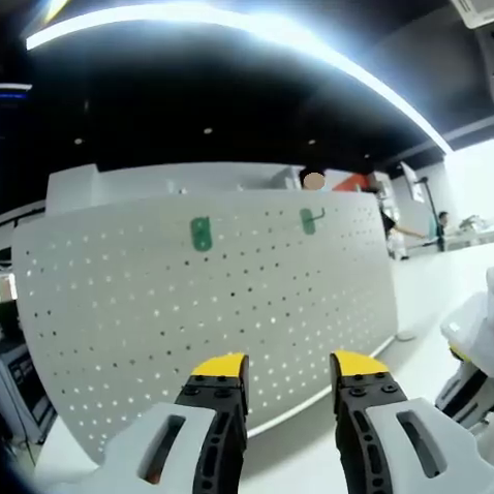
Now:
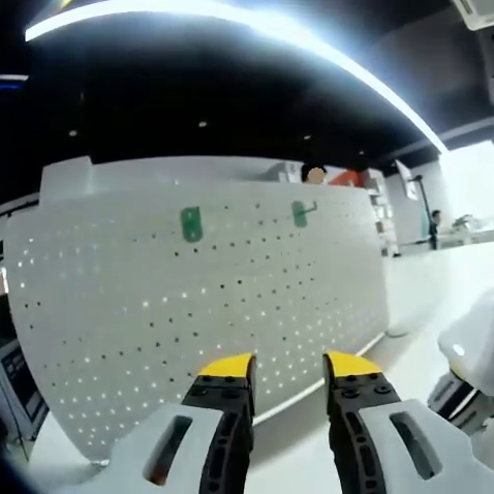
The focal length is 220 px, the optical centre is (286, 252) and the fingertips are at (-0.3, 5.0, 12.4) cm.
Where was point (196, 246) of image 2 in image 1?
[207, 255]
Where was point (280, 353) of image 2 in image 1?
[290, 359]
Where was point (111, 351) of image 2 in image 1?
[122, 360]
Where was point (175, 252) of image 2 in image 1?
[185, 262]
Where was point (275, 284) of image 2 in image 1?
[285, 291]
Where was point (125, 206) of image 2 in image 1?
[135, 216]
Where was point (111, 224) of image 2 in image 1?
[120, 235]
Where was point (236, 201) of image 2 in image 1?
[245, 209]
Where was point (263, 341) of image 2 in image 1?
[273, 347]
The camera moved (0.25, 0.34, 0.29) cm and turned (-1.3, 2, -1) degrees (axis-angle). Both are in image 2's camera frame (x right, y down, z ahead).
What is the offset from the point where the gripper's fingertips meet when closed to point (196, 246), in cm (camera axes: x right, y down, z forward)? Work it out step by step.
In image 1: (207, 255)
Lens distortion: small
With the camera's turn undone = (207, 255) rotated by (1.3, -2, 1) degrees = (198, 249)
Shift in y = 249 − 246 = 3 px, too small to triangulate
Depth ≈ 26.2 cm
Right of the camera ≈ -11.3 cm
Down from the camera ≈ -0.7 cm
Offset = (right, down, depth) − fingertips = (-11.3, -0.7, 26.2) − (-0.3, 5.0, 12.4) = (-11.0, -5.7, 13.8) cm
Would closing now pinch that exact spot? no
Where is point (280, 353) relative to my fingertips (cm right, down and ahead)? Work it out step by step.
In image 1: (290, 359)
Lens distortion: small
With the camera's turn undone = (290, 359) rotated by (1.3, -2, 1) degrees = (281, 353)
Shift in x = 281 − 280 = 1 px, too small to triangulate
Depth ≈ 31.6 cm
Right of the camera ≈ -0.9 cm
Down from the camera ≈ 15.8 cm
Offset = (right, down, depth) − fingertips = (-0.9, 15.8, 31.6) − (-0.3, 5.0, 12.4) = (-0.6, 10.8, 19.2) cm
Would closing now pinch that exact spot? no
